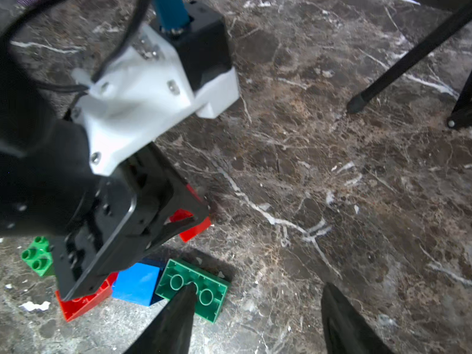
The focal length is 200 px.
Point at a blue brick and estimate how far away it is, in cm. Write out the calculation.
Position in the image: (135, 283)
Edges: (114, 283), (156, 283)
Size in pixels = 156 - 114 = 42 px
Real size ≈ 4.1 cm
Distance from the camera = focal length · real size / size in pixels = 200 · 4.1 / 42 = 19.5 cm
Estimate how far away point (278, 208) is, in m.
0.233
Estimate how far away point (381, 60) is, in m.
0.284
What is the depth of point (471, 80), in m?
0.203
